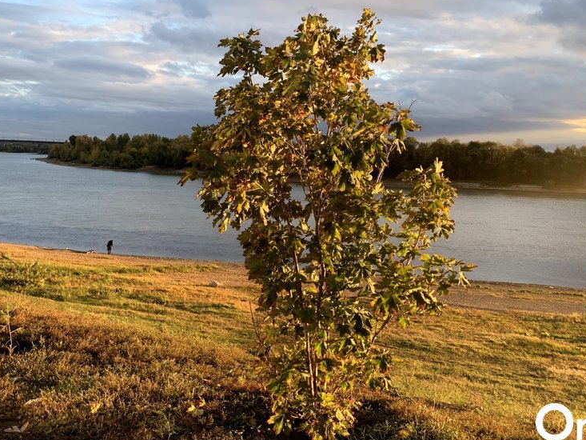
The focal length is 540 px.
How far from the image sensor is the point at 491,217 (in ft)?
219

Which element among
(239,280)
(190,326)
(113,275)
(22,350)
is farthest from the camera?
(239,280)

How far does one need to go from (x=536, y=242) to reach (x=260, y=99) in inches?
2014

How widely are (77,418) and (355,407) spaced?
2.82m

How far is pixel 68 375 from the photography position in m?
6.53

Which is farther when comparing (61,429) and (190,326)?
(190,326)

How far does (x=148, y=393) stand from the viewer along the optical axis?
609 centimetres

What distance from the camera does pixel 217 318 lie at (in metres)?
14.4

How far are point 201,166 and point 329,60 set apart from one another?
4.92ft

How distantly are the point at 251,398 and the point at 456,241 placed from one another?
146 feet

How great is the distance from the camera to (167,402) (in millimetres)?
5850

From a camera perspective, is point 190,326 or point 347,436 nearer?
point 347,436

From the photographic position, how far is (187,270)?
1111 inches

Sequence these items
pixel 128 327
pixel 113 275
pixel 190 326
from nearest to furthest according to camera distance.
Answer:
pixel 128 327, pixel 190 326, pixel 113 275

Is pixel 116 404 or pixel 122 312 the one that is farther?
pixel 122 312

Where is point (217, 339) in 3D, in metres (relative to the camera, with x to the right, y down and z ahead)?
(-1.62, 2.54, 11.33)

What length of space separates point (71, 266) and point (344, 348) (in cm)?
2082

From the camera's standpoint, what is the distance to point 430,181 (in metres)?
4.71

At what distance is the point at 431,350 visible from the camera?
510 inches

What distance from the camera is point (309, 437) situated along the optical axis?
5.26 m

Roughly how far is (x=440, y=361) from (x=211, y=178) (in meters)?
9.45

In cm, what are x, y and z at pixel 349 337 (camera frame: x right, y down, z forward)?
(45, 93, 428)

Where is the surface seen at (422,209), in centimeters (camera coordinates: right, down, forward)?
(114, -10, 478)
